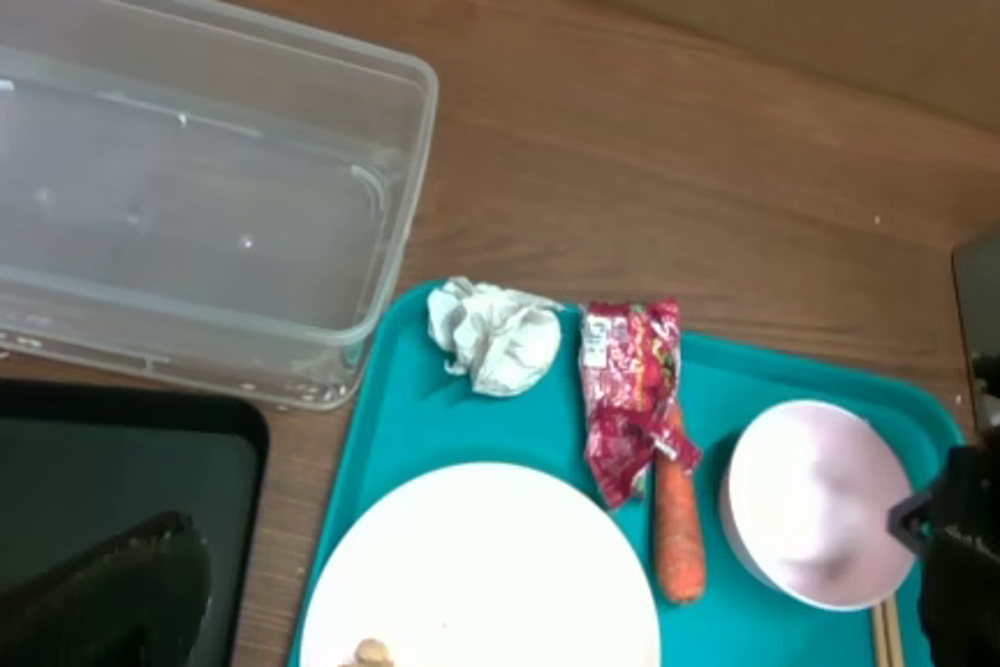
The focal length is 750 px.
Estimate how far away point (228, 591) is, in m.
0.39
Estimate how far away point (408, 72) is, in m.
0.44
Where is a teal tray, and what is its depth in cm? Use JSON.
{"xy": [753, 644], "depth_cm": 44.0}
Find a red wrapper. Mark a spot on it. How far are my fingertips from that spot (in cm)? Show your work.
Where the fingertips would meet: pixel (559, 553), depth ~ 9.5 cm
Red wrapper: pixel (628, 330), depth ~ 47.7 cm
Ahead = object depth - fingertip depth = 47.7 - 9.5 = 38.2 cm
Right of the fingertips ~ 4.0 cm
Down from the fingertips ~ -0.7 cm
Distance = sqrt(ahead**2 + right**2 + down**2) = sqrt(38.2**2 + 4.0**2 + (-0.7)**2) = 38.4 cm
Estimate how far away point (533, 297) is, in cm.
46.1
